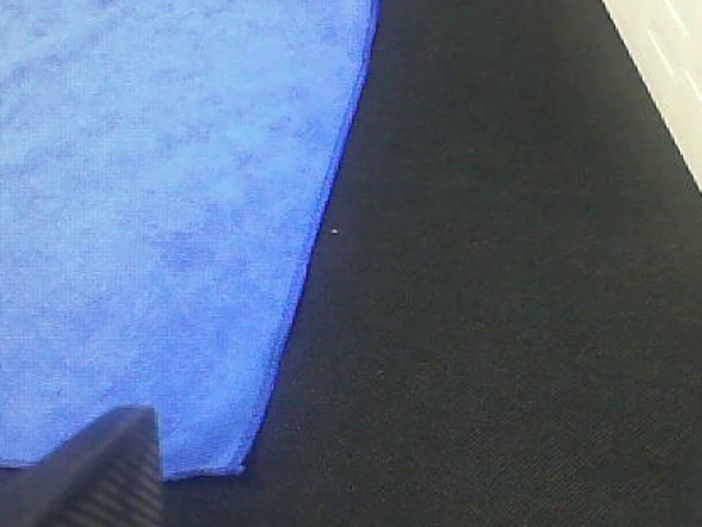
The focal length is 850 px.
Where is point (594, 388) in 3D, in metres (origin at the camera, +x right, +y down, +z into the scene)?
(0.112, 0.058, 0.385)

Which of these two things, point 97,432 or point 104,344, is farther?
point 104,344

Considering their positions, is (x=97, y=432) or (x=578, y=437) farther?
(x=578, y=437)

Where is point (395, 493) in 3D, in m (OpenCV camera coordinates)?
(0.019, 0.097, 0.362)

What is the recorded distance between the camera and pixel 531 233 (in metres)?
0.443

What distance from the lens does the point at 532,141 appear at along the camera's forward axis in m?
0.484

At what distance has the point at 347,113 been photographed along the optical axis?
0.505 metres

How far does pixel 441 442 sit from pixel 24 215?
0.252 meters

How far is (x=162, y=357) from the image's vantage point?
1.338 feet

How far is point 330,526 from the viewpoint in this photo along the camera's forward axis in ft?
1.165

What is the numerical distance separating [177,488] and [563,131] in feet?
0.939

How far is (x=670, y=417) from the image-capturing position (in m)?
0.374

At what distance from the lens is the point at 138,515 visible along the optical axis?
0.113 meters

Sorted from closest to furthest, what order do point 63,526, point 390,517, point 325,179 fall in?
point 63,526, point 390,517, point 325,179

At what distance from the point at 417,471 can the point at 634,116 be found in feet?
0.847

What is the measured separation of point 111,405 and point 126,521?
298mm

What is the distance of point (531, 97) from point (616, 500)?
25.3 cm

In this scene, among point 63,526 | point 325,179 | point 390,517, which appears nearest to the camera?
point 63,526

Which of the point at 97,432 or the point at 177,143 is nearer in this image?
the point at 97,432

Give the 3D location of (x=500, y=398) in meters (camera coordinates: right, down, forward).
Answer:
(0.068, 0.062, 0.385)

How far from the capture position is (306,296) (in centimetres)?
42.6

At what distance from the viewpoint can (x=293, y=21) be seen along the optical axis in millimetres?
557

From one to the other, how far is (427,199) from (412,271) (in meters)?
0.050
